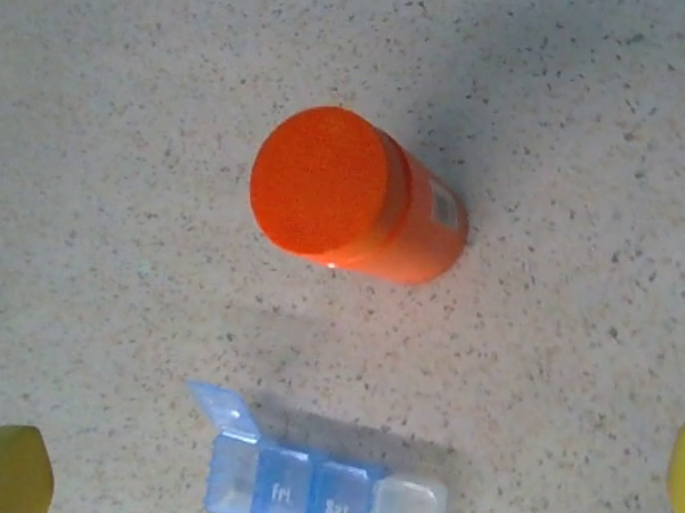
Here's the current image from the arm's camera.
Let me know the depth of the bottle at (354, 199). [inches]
About 7.7 in.
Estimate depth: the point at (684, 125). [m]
I'd say 0.256 m.
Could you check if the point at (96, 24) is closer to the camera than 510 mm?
Yes.
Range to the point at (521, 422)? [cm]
Estimated at 27.1 cm.
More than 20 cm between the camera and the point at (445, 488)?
Yes.
